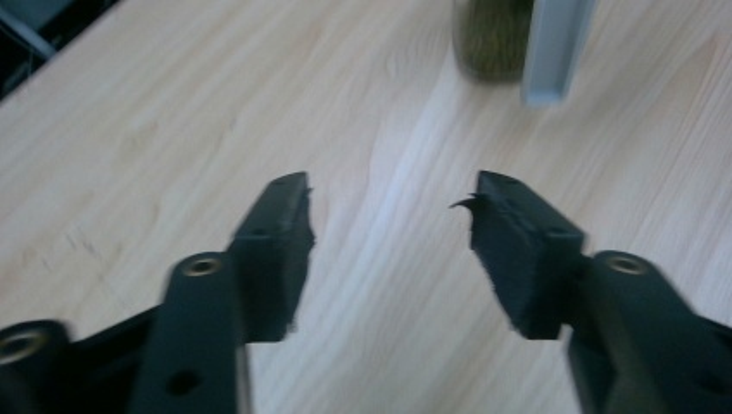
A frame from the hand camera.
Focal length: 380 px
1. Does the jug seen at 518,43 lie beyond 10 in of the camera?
nope
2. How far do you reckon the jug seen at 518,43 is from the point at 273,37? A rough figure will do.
8 in
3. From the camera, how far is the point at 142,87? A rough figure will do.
12 in
